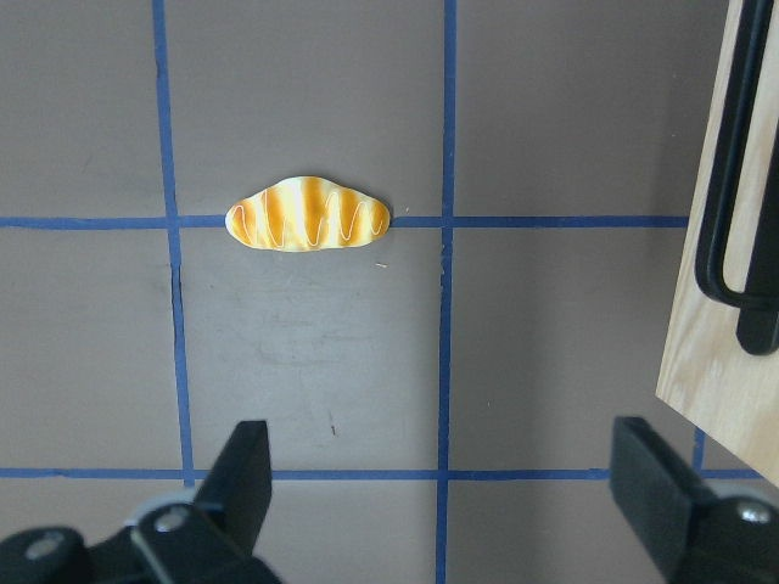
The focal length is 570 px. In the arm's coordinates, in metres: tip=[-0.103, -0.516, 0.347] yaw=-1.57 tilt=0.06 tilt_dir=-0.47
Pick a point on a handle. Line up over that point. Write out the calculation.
Handle: pixel (718, 236)
Going straight down, the gripper lands at: (410, 274)
Offset right in the image ~ 0.133 m
Offset up in the image ~ 0.045 m
Image right, in the arm's axes = (cos(yaw), sin(yaw)) = (cos(-1.57), sin(-1.57)) = (0.001, -1.000)
Image up, in the arm's axes = (-sin(yaw), cos(yaw)) = (1.000, 0.001)
Move = offset right * image right + offset up * image up = 0.133 * (0.001, -1.000) + 0.045 * (1.000, 0.001) = (0.045, -0.133) m
Target = tip + move = (-0.103, -0.516) + (0.045, -0.133) = (-0.058, -0.649) m
Distance to move = sqrt(0.045**2 + (-0.133)**2) = 0.140 m
Lined up before the move (within 0.02 m)? 0.140 >= 0.02, so no
